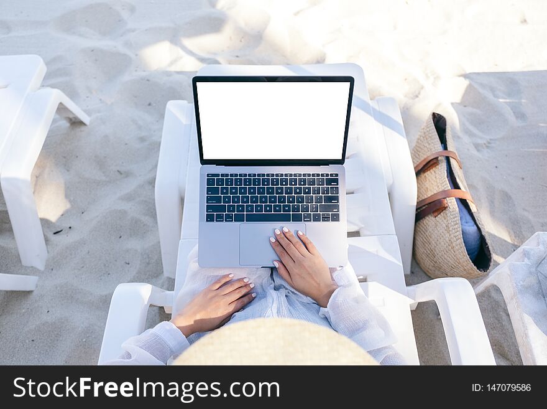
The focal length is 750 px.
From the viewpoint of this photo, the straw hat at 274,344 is 1.12 m away.
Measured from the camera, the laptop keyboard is 1.53 m away.
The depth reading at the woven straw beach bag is 1.70 m.
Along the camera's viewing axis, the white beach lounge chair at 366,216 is 1.66 m out.
